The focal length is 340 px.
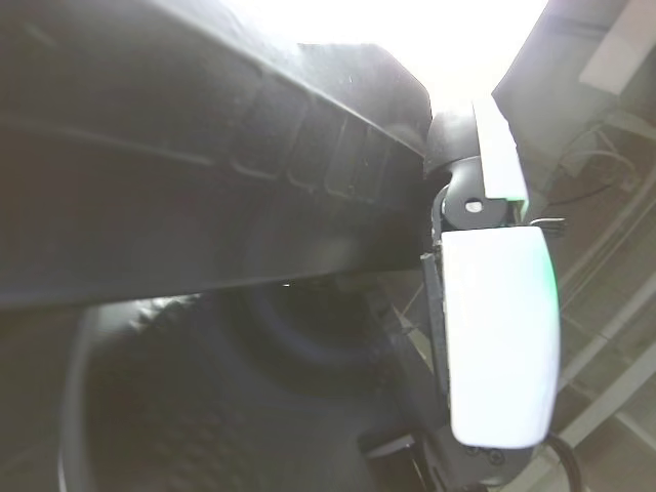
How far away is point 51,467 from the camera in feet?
1.10

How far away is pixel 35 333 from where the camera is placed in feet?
1.25

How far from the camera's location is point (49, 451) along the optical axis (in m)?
0.34

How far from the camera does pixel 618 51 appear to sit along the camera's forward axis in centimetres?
153.7
